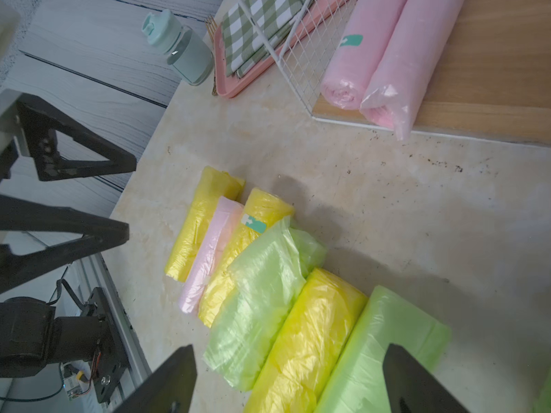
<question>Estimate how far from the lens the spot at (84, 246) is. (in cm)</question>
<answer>The spot at (84, 246) sits about 15.9 centimetres away.</answer>
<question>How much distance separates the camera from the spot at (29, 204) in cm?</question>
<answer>I'd say 13.2 centimetres.</answer>
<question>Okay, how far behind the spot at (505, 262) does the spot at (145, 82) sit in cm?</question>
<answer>Roughly 43.9 centimetres.</answer>
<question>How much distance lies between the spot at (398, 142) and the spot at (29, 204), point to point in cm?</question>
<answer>approx 26.5 centimetres</answer>
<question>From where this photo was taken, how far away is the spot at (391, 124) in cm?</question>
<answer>20.0 centimetres.</answer>
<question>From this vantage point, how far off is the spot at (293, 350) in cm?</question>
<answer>16.3 centimetres, roughly.</answer>
